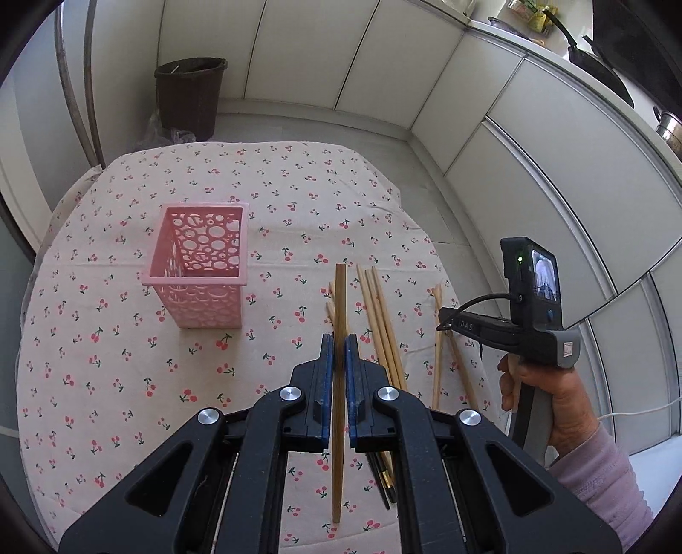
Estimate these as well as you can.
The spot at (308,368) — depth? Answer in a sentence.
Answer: The z-distance from the camera to the spot at (308,368) is 9.2 centimeters.
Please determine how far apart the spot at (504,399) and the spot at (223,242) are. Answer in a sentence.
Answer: The spot at (504,399) and the spot at (223,242) sit about 31.3 centimeters from each other.
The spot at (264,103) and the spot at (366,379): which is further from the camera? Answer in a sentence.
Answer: Of the spot at (264,103) and the spot at (366,379), the one with the larger depth is the spot at (264,103).
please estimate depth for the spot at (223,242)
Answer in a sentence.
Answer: The z-distance from the camera to the spot at (223,242) is 22.9 centimeters.
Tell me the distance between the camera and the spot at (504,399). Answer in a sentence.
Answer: The picture puts the spot at (504,399) at a depth of 20.3 centimeters.
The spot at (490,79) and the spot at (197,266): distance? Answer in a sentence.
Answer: The segment joining the spot at (490,79) and the spot at (197,266) has a length of 107.9 centimeters.
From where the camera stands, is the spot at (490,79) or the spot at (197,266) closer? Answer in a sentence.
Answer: Of the spot at (490,79) and the spot at (197,266), nearest the camera position is the spot at (197,266).
